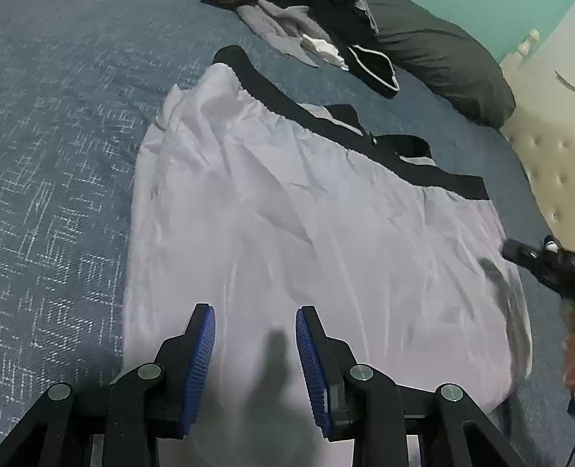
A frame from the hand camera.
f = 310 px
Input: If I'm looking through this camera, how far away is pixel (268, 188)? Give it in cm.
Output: That's 18.9 centimeters.
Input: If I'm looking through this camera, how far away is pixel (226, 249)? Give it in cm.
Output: Maybe 15.9 centimeters.
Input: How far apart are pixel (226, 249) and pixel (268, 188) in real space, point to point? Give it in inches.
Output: Roughly 2.0 inches.
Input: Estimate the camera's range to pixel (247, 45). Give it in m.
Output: Looks like 0.391 meters.
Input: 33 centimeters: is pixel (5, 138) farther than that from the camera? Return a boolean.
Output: False
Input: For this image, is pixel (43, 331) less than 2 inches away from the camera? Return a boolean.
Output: False
